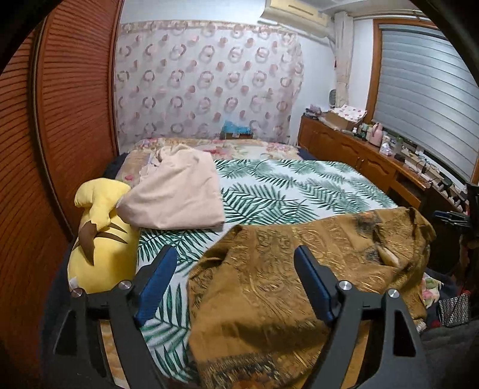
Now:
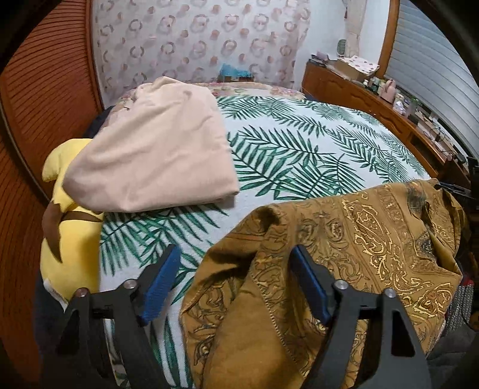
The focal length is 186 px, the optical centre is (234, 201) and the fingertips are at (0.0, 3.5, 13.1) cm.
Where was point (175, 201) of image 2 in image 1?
[188, 225]
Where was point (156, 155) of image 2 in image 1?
[177, 199]
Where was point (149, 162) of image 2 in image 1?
[173, 202]
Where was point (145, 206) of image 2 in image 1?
[170, 226]
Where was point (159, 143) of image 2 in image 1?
[178, 192]
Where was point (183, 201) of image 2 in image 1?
[193, 226]
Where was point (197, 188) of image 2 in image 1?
[201, 219]
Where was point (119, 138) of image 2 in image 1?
[155, 186]
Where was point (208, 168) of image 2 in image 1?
[207, 208]
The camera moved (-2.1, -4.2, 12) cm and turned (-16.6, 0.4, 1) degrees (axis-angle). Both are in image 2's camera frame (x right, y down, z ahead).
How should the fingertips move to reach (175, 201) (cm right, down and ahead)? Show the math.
Same point in image 1: (188, 225)
Lens distortion: small
Corrected for the turn = (188, 225) rotated by (16.6, -0.4, -1) degrees = (186, 172)
Shift in y = 172 - 201 = -29 px
Pixels from centre = 172 - 201 = -29 px
Depth = (focal length × move down - pixels from centre × move ahead) / shift = (186 × (-4.2) - (-29) × 12) / (-29) = (-781.2 - (-348)) / (-29) = -433.2 / (-29) = 14.9 cm
Right of the camera ≈ -4.9 cm
Down from the camera ≈ 0.0 cm
From the fingertips = (right, down, depth) - fingertips = (-4.9, 0.0, 14.9) - (0.0, 3.5, 13.1) = (-4.9, -3.5, 1.8) cm
Between the fingers? no
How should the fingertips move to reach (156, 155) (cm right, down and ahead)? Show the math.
Same point in image 1: (177, 199)
Lens distortion: too large to triangulate
Estimated depth ≈ 16.7 cm
Right of the camera ≈ -7.7 cm
Down from the camera ≈ -4.5 cm
From the fingertips = (right, down, depth) - fingertips = (-7.7, -4.5, 16.7) - (0.0, 3.5, 13.1) = (-7.7, -8.0, 3.6) cm
Between the fingers? no
